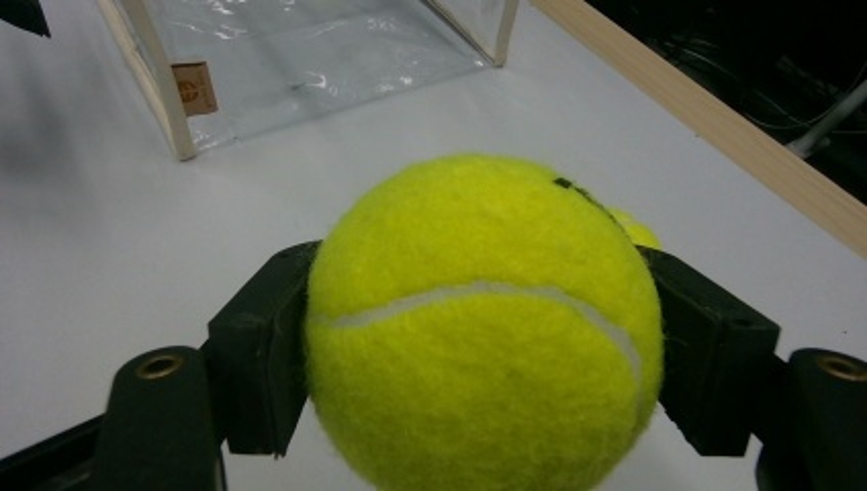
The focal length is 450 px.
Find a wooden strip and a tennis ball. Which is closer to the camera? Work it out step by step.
Wooden strip: at (782, 170), depth ≈ 36.1 cm
Tennis ball: at (483, 334), depth ≈ 6.0 cm
Compare the depths: 6.0 < 36.1
Closer to the camera: tennis ball
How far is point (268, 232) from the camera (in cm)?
24.5
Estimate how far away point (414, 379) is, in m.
0.061
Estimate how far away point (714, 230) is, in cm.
28.7
